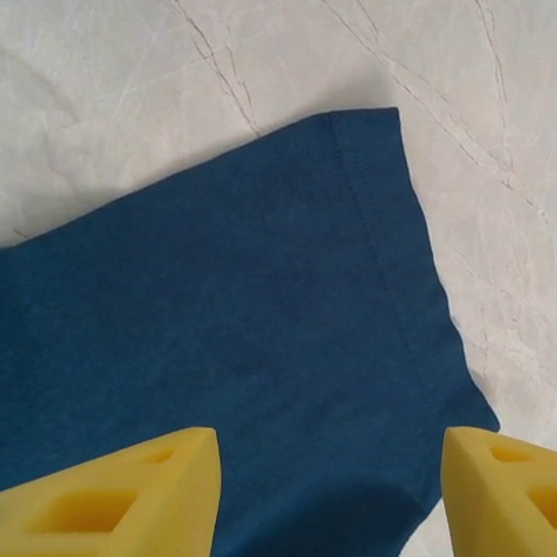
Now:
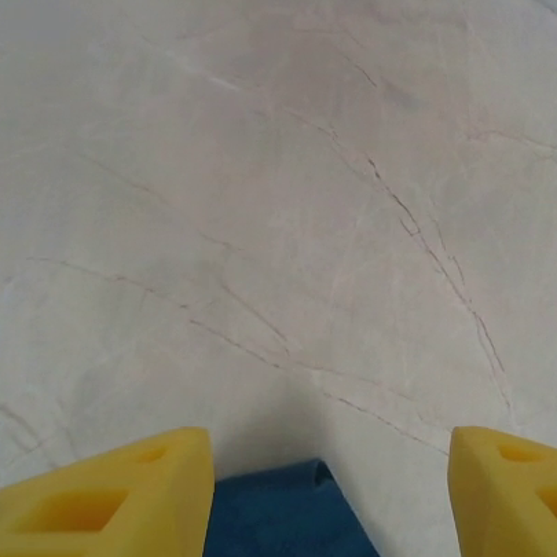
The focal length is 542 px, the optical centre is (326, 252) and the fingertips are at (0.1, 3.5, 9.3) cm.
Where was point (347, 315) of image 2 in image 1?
[418, 29]
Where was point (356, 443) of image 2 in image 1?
[409, 120]
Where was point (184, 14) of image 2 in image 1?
out of view
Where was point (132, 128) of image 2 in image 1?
out of view
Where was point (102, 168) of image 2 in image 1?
out of view
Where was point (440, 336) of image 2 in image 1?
[472, 64]
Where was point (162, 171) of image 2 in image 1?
out of view
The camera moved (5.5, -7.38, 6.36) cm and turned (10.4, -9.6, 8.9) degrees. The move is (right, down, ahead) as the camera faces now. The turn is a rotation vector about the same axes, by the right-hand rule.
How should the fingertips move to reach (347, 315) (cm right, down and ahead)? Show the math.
Match in image 1: (418, 29)
Lens distortion: small
With the camera's turn undone = (418, 29) rotated by (-10.4, 9.6, -8.9) degrees = (478, 113)
Shift in y = 113 − 315 = -202 px
Pixels from centre = 113 − 252 = -139 px
Depth = (focal length × move down − pixels from centre × move ahead) ÷ shift = (542 × (-7.38) − (-139) × 6.36) ÷ (-202) = (-3999.96 − (-884.04)) ÷ (-202) = -3115.92 ÷ (-202) = 15.4 cm
Right of the camera = (x − centre x) × depth ÷ focal length = (347 − 326) × 15.4 ÷ 542 = 0.6 cm
Down from the camera = (y − centre y) × depth ÷ focal length = (315 − 252) × 15.4 ÷ 542 = 1.8 cm
Offset = (right, down, depth) − fingertips = (0.6, 1.8, 15.4) − (0.1, 3.5, 9.3) = (0.5, -1.7, 6.1) cm
Between the fingers? no
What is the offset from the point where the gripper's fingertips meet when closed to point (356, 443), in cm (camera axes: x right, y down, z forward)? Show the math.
Match in image 1: (409, 120)
Lens distortion: small
With the camera's turn undone = (409, 120) rotated by (-10.4, 9.6, -8.9) degrees = (487, 199)
Shift in y = 199 − 443 = -244 px
Pixels from centre = 199 − 252 = -53 px
Depth = (focal length × move down − pixels from centre × move ahead) ÷ shift = (542 × (-7.38) − (-53) × 6.36) ÷ (-244) = (-3999.96 − (-337.08)) ÷ (-244) = -3662.88 ÷ (-244) = 15.0 cm
Right of the camera = (x − centre x) × depth ÷ focal length = (356 − 326) × 15.0 ÷ 542 = 0.8 cm
Down from the camera = (y − centre y) × depth ÷ focal length = (443 − 252) × 15.0 ÷ 542 = 5.3 cm
Offset = (right, down, depth) − fingertips = (0.8, 5.3, 15.0) − (0.1, 3.5, 9.3) = (0.7, 1.8, 5.7) cm
Between the fingers? no
